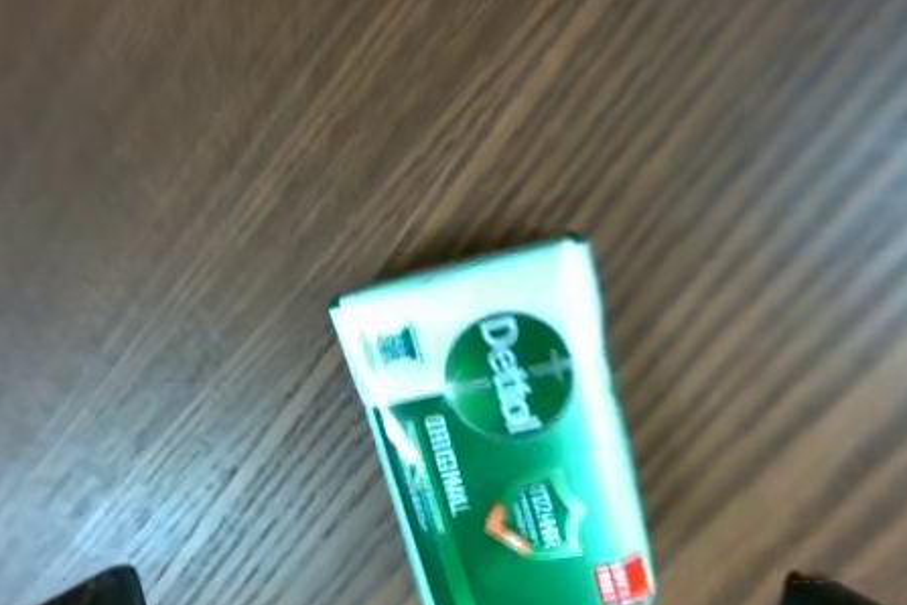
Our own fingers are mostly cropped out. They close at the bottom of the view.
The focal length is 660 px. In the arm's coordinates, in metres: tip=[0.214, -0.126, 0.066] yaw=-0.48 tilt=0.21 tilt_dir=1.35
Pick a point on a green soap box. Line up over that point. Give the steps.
Green soap box: pixel (496, 463)
Going straight down, the gripper lands at: (492, 464)
Gap right in the picture: about 0.000 m
Gap up in the picture: about 0.000 m
Picture right, in the arm's axes = (cos(yaw), sin(yaw)) = (cos(-0.48), sin(-0.48)) = (0.887, -0.462)
Picture up, in the arm's axes = (-sin(yaw), cos(yaw)) = (0.462, 0.887)
Move = gap right * picture right + gap up * picture up = 0.000 * (0.887, -0.462) + 0.000 * (0.462, 0.887) = (0.000, 0.000) m
Goal = tip + move = (0.214, -0.126) + (0.000, 0.000) = (0.214, -0.126) m
Distance to move = sqrt(0.000^2 + 0.000^2) = 0.000 m
Lined up before the move (within 0.02 m)? 0.000 < 0.02, so yes
